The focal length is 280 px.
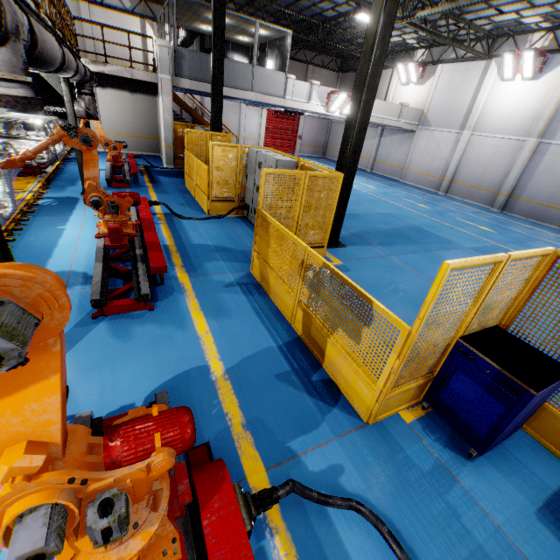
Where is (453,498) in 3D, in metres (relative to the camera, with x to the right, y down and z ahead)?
(1.79, 2.24, 2.88)

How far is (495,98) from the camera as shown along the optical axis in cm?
1706

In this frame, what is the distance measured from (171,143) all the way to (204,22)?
7.22 m

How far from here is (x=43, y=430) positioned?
4.88 ft

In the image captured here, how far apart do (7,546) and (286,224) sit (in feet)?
18.7

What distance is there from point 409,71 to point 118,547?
27990 millimetres

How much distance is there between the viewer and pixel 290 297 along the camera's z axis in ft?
16.0

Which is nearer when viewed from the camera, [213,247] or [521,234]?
[213,247]

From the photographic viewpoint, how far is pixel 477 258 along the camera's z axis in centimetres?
257

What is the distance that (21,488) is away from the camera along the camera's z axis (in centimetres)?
141

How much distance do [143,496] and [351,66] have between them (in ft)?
113

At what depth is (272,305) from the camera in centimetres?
539

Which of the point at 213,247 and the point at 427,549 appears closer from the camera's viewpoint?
the point at 427,549

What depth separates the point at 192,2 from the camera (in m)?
12.7

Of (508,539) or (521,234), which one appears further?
(521,234)

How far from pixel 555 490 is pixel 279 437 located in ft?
10.1

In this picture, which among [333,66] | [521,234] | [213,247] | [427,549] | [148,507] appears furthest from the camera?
[333,66]

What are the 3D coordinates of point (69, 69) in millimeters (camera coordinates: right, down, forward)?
(-3579, -3579, 4762)

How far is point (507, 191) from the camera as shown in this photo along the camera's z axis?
55.4 ft

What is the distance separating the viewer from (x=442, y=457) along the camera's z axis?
10.6 feet

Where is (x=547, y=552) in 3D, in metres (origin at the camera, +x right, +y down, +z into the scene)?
(2.47, 2.52, 2.59)

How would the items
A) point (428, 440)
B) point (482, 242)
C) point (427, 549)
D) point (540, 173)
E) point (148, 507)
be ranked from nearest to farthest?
point (148, 507) → point (427, 549) → point (428, 440) → point (482, 242) → point (540, 173)

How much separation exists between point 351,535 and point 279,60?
3230 centimetres
